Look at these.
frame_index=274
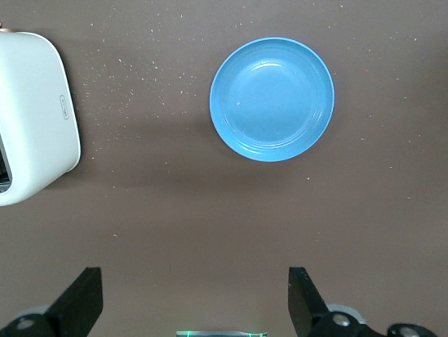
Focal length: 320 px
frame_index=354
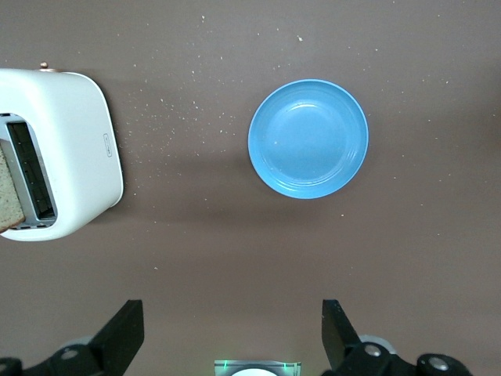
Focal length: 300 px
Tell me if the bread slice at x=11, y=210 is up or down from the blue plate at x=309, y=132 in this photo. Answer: down
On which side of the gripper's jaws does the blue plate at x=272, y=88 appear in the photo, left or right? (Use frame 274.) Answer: right
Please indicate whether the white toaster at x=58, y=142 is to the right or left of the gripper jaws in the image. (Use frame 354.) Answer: left
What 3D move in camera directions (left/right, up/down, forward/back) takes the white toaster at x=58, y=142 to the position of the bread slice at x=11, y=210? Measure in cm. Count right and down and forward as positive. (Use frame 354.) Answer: [-6.3, 8.6, 0.5]
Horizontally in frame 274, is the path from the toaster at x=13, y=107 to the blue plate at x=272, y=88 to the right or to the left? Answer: right
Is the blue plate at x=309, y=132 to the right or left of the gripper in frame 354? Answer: right
